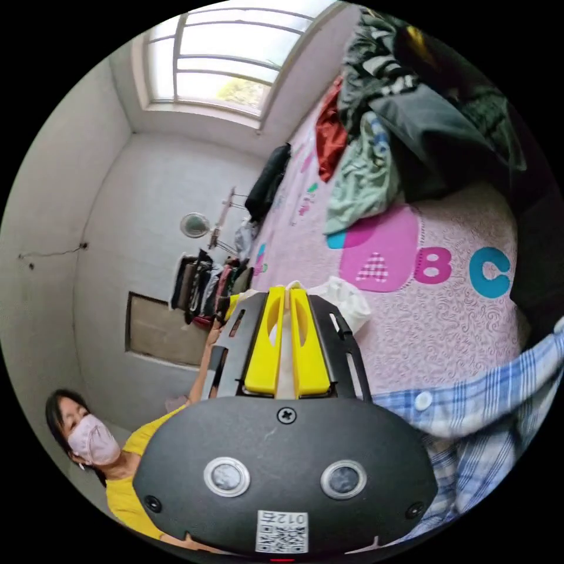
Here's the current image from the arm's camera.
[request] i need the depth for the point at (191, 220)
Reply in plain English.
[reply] 1.35 m or so.
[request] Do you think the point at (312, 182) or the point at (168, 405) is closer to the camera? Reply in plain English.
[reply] I'd say the point at (312, 182).
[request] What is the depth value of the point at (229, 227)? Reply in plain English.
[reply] It's about 2.20 m away.
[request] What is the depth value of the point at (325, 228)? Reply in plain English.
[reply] Maybe 0.38 m.
